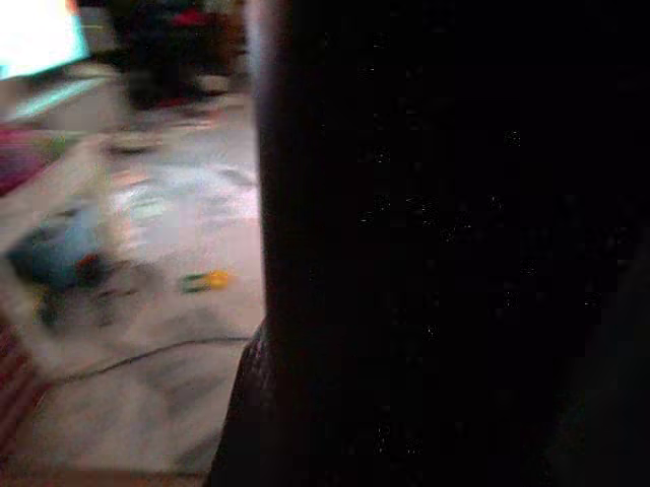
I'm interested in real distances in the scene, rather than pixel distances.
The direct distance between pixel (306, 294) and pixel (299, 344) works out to 0.9 cm.
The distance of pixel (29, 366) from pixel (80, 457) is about 20.4 cm.
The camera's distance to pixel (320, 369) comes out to 6.3 cm.
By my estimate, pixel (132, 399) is 89.2 cm from the camera.
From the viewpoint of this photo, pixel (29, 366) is 82.1 cm away.
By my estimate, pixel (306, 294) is 6.2 cm from the camera.
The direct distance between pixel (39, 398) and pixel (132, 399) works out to 17.7 cm.
